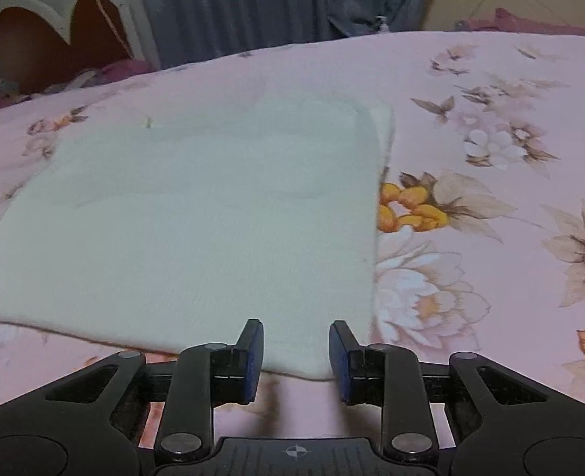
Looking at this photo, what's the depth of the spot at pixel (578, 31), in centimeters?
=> 116.5 cm
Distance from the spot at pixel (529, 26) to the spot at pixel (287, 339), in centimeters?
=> 166.5 cm
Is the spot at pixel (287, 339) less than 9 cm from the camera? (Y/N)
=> N
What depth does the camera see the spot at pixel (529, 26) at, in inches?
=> 47.5 in
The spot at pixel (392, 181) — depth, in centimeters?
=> 29.9 cm
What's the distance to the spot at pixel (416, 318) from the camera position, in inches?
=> 8.1 in
